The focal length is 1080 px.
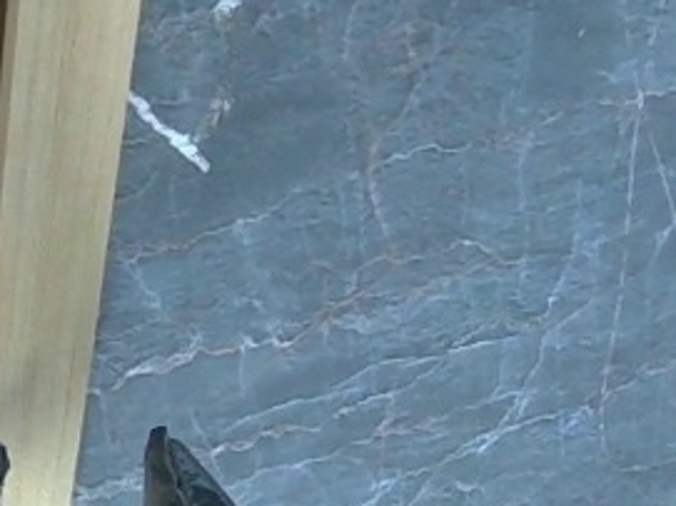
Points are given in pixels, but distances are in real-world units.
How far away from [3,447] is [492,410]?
3.86 inches

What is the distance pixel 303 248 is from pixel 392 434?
4.6 centimetres

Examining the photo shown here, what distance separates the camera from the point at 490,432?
21.5cm

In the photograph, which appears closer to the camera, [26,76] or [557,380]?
[26,76]

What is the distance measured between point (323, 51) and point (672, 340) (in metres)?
0.100

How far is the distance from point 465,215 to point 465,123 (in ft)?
0.054

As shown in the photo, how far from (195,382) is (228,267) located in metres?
0.021

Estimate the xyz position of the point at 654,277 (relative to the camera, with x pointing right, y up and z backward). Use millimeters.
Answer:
(56, -5, -214)

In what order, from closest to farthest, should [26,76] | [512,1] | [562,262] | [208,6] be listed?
1. [26,76]
2. [208,6]
3. [512,1]
4. [562,262]

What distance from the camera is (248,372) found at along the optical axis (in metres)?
0.183

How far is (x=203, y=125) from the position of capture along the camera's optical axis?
16.0cm

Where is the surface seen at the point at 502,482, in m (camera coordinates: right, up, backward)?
(0.031, -0.045, -0.223)

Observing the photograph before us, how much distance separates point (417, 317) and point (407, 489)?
39 mm

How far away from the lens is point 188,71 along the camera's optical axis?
0.509 ft

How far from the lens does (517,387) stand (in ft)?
0.697

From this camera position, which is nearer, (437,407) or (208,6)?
(208,6)

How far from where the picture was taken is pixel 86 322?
0.496 feet

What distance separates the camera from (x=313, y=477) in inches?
7.87

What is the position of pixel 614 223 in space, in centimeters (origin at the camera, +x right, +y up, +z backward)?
(4.6, 0.5, -20.4)

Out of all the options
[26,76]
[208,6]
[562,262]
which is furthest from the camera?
[562,262]

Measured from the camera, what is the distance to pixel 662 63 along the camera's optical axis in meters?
0.193

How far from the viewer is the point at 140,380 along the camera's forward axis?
17.4 centimetres

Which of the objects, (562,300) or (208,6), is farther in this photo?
(562,300)
